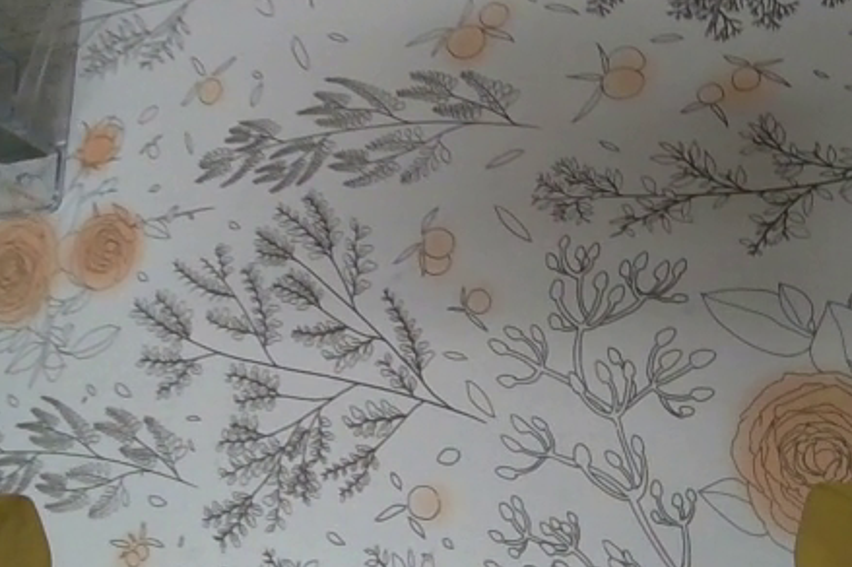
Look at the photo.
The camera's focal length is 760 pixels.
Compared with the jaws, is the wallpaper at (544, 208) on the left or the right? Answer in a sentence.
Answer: Relative to the gripper, the wallpaper at (544, 208) is on the right.
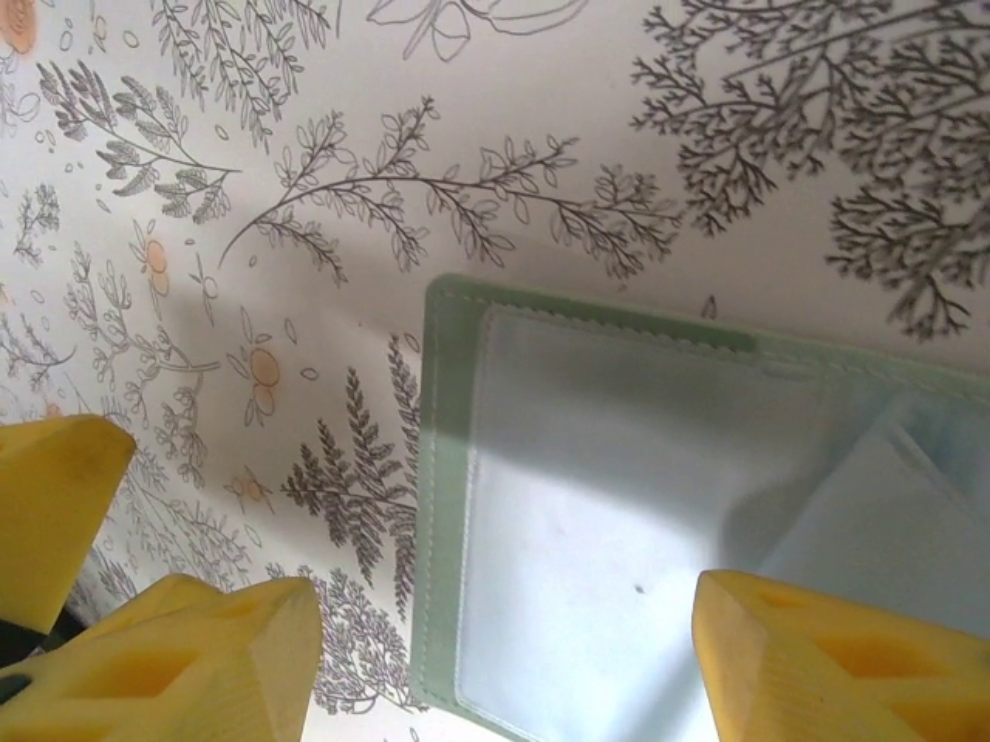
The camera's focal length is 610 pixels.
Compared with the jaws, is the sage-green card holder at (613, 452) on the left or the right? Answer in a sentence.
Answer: Relative to the gripper, the sage-green card holder at (613, 452) is on the right.
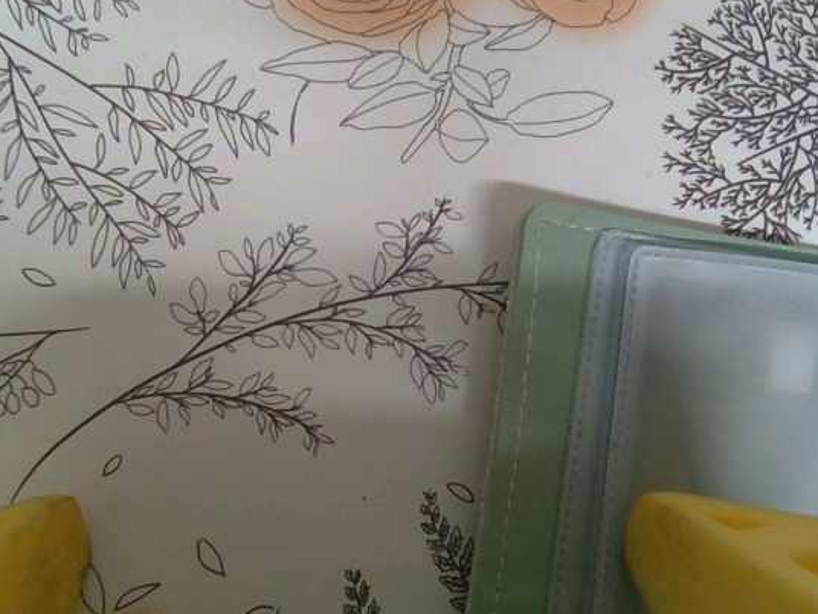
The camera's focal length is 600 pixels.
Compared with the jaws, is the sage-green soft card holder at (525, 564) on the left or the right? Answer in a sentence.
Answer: Relative to the gripper, the sage-green soft card holder at (525, 564) is on the right.
